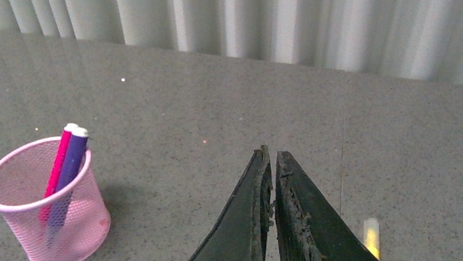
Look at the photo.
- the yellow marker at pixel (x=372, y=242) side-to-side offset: right: 117 mm
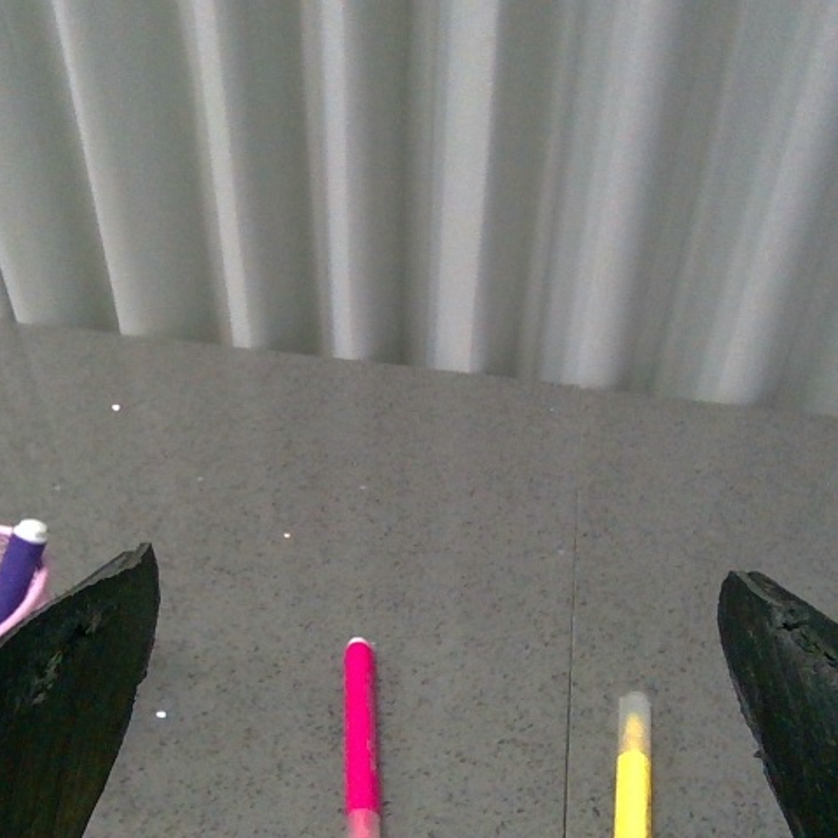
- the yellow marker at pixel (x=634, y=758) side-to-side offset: right: 110 mm
